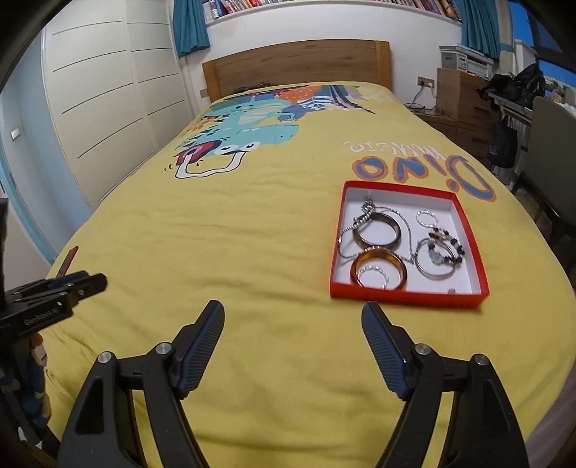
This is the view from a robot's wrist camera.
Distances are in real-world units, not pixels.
So how far is the point at [292, 406] from the point at [194, 145]?
~93.2 cm
The point at [310, 381] nearer to the lens than the point at [243, 81]? Answer yes or no.
Yes
I need to know which of the point at [191, 174] and the point at [194, 145] is farther from the camera.
The point at [194, 145]
